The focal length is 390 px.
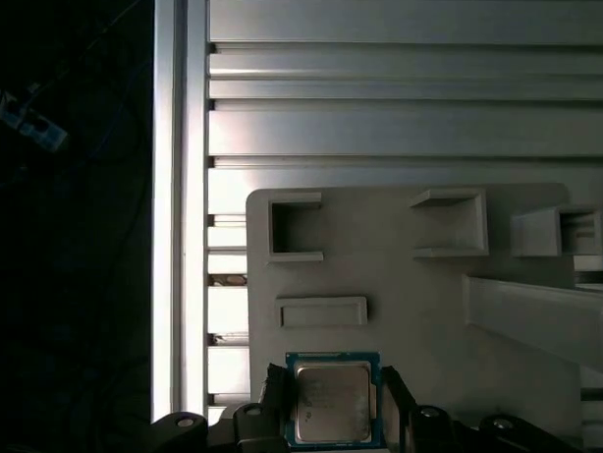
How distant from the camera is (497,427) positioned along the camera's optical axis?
10.2 cm

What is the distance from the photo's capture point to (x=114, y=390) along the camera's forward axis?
3.478ft

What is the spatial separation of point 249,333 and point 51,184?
3.563 feet

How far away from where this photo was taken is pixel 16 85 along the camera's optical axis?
110.5 centimetres

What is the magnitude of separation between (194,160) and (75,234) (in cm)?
99.2

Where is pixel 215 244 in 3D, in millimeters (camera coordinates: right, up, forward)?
(-57, -12, 261)

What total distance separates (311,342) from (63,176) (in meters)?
1.099

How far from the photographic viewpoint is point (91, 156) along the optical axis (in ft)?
3.595

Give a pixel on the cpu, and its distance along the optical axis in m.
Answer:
(333, 407), 0.144 m

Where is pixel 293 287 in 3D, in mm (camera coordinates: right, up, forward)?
(-5, -39, 251)

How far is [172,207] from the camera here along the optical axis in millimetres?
260

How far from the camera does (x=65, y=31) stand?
1.119 meters

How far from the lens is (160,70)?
0.874 ft

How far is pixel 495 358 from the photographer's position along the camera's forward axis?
0.817ft

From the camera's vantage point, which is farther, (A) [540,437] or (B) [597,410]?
(B) [597,410]

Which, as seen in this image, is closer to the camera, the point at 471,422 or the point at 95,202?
the point at 471,422

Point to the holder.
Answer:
(466,225)

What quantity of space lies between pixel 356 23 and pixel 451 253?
0.170 meters
